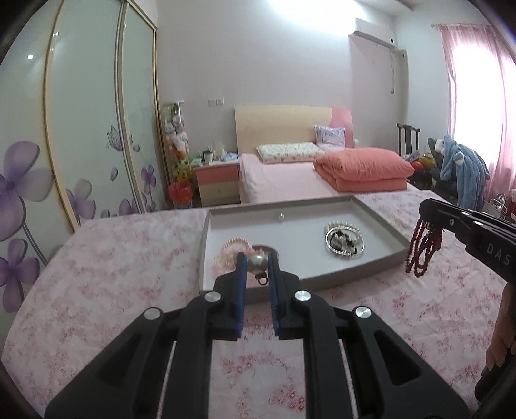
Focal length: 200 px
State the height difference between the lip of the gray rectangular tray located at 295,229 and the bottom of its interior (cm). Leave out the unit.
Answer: 3.1
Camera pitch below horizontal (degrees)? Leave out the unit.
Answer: 27
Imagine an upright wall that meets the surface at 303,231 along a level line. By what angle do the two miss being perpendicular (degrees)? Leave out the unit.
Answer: 1
